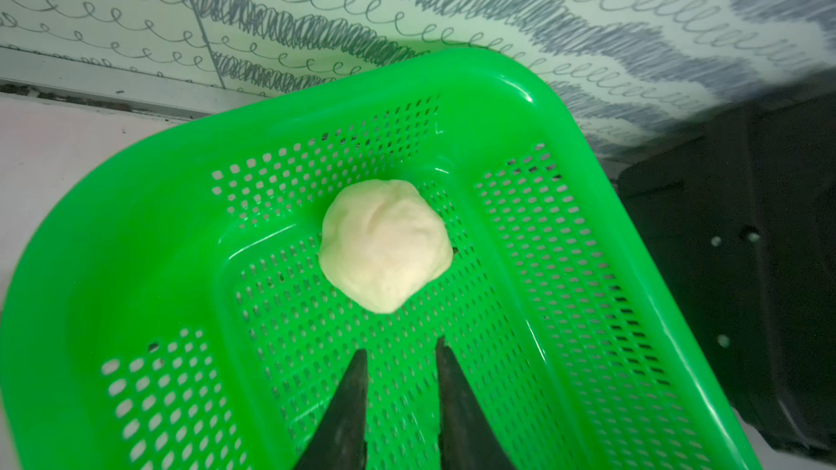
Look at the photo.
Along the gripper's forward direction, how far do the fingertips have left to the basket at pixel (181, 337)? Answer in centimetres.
Looks like 4.5 centimetres.
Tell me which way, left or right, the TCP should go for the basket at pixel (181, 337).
For the basket at pixel (181, 337), it's left.
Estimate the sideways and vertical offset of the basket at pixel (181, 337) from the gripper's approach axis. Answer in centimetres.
You'd move 11.1 centimetres left and 4.3 centimetres down.
